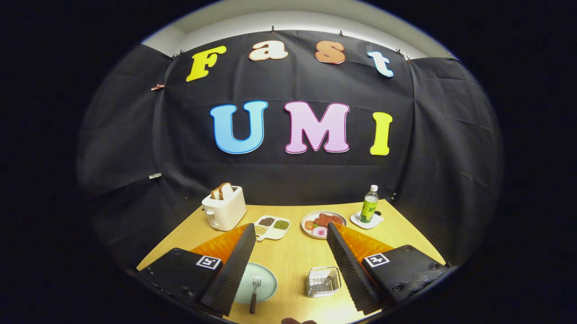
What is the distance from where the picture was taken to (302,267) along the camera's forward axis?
36.8 cm

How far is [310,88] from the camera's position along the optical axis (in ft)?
2.199

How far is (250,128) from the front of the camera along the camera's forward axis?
28.87 inches

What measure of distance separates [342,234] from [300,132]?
689mm

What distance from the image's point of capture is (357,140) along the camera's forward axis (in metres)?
0.759

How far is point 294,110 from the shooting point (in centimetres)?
70.6

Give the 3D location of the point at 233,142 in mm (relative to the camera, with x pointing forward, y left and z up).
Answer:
(754, 322, 158)

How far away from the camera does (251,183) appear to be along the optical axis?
0.830 m

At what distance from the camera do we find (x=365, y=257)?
7.2cm

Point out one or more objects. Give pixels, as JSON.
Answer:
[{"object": "pale green plate", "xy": [267, 284]}, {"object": "wire cutlery holder", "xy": [322, 281]}]

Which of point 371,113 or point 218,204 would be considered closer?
point 218,204

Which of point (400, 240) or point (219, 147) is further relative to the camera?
point (219, 147)

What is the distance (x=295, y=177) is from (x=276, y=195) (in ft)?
0.553

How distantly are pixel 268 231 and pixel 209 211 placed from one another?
0.883 ft

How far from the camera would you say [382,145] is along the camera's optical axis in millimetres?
768

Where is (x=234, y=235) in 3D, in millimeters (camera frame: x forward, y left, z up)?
(112, 52, -69)

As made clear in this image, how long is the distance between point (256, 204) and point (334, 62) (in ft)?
3.598

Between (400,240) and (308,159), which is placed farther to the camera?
(308,159)
